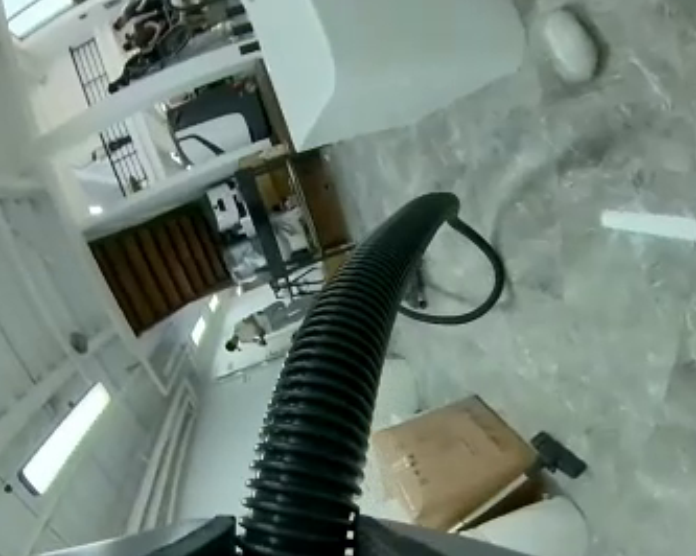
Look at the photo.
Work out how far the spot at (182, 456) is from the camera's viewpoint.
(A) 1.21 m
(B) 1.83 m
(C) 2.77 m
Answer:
(C)
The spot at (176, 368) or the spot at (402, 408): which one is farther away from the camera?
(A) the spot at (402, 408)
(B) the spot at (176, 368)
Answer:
(B)
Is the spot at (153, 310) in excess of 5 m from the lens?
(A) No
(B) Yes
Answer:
(A)
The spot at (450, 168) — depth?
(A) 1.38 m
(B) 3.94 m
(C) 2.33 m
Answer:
(A)
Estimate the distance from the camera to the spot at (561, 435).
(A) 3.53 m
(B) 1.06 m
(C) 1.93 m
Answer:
(B)
